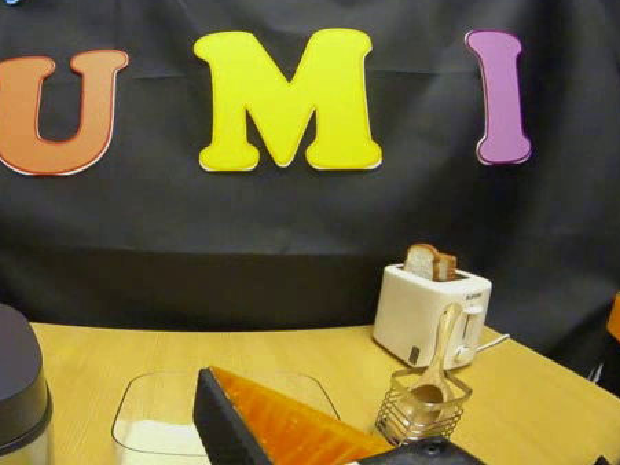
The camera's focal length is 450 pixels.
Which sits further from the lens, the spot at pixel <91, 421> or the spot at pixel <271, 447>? The spot at pixel <91, 421>
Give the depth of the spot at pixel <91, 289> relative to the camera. 75.8 centimetres
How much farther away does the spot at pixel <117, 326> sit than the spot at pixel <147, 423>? 42.3 centimetres
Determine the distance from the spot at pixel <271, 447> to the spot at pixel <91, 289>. 77.2 centimetres
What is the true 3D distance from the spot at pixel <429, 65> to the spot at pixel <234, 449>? 80.8 centimetres
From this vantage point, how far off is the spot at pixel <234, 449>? 10.9 centimetres
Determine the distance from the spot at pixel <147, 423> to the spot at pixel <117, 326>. 48.2 centimetres
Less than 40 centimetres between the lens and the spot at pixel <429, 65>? No
